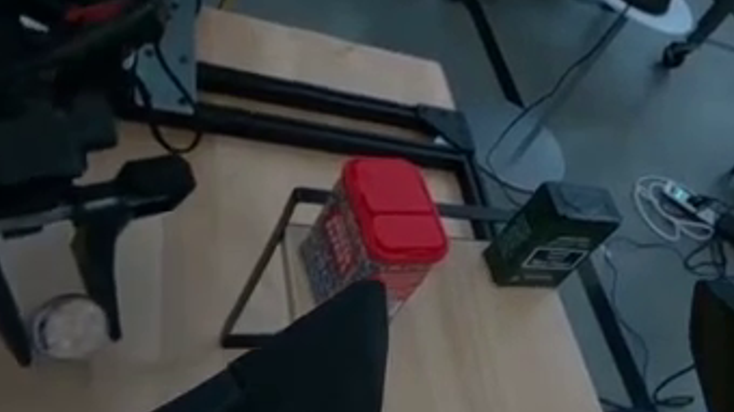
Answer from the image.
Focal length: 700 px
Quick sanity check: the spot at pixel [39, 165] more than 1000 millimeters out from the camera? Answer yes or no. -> no
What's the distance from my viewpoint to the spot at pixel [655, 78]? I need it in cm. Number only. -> 291.2
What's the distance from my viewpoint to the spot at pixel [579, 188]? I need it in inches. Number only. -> 17.5
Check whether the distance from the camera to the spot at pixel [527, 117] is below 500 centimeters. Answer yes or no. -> yes
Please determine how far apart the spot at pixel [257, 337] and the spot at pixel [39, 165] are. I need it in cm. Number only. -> 22.4
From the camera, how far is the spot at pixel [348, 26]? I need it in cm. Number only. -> 226.7
